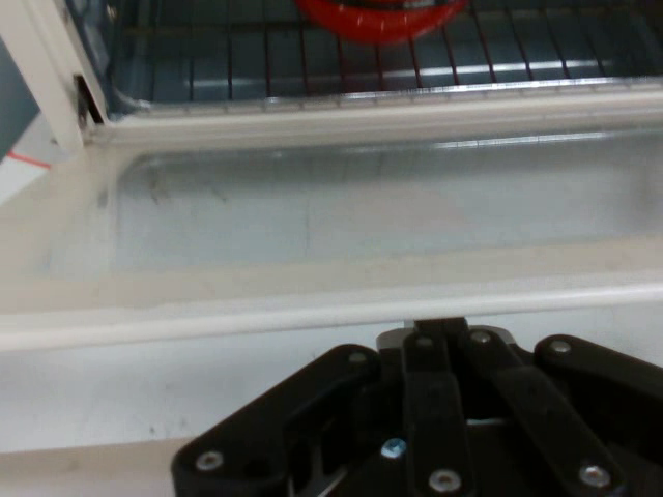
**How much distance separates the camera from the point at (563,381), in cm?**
14.0 centimetres

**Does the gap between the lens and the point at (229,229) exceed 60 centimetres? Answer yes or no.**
no

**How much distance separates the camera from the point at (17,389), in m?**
0.339 metres

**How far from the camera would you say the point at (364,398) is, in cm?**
13.7 centimetres

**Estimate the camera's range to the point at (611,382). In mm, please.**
132 millimetres

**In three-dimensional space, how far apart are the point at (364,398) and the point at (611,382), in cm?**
5.2 centimetres

